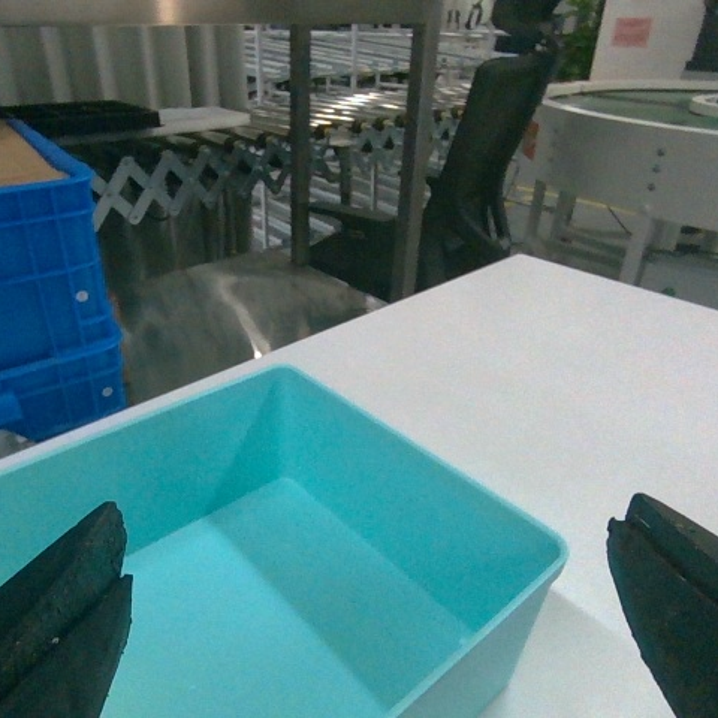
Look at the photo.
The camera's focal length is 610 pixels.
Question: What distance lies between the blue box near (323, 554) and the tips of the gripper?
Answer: 329 millimetres

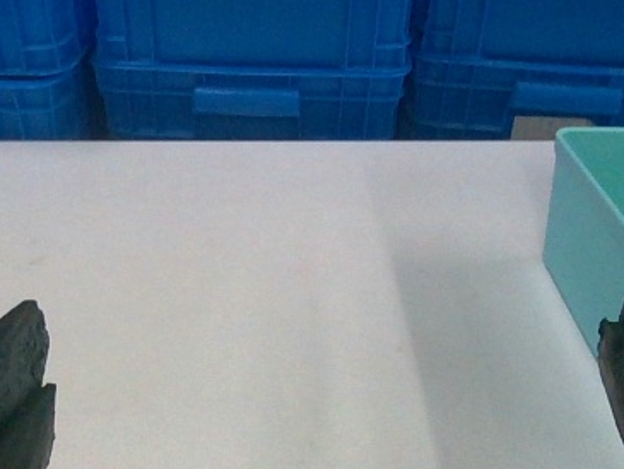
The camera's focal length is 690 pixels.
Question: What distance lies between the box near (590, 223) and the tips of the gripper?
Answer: 359 millimetres

